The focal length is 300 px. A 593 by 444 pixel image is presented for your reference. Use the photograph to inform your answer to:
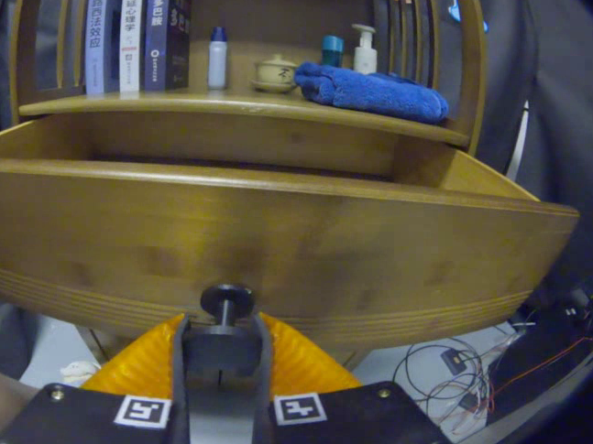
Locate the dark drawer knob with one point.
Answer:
[226,299]

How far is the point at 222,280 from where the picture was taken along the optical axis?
0.161 metres

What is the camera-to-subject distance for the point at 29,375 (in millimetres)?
457

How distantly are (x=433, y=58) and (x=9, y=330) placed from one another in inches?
44.40

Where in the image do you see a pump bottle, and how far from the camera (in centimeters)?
(364, 49), 49.8 centimeters

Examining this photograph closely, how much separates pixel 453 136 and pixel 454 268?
0.744ft

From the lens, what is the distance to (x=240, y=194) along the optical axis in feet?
0.457

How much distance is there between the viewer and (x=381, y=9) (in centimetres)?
48.2

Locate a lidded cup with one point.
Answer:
(275, 72)

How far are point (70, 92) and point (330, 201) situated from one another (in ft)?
1.478

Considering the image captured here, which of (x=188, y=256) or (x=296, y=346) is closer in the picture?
(x=296, y=346)

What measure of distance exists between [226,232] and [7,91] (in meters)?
0.734

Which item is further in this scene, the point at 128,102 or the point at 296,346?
the point at 128,102

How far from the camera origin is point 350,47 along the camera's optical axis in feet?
1.848

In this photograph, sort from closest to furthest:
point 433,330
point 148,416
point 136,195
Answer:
point 148,416
point 136,195
point 433,330

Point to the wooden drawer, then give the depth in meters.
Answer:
(218, 232), 0.147 meters

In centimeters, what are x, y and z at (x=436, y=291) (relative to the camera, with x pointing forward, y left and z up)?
(19.8, -10.5, -5.8)

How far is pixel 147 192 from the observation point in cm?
13.1

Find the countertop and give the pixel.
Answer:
(181, 105)

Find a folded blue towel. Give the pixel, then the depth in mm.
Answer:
(370,92), 326 mm

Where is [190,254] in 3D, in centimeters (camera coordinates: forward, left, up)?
(15.1, 5.6, -2.1)

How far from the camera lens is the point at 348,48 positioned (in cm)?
56.4

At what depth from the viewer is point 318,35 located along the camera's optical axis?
54.0cm
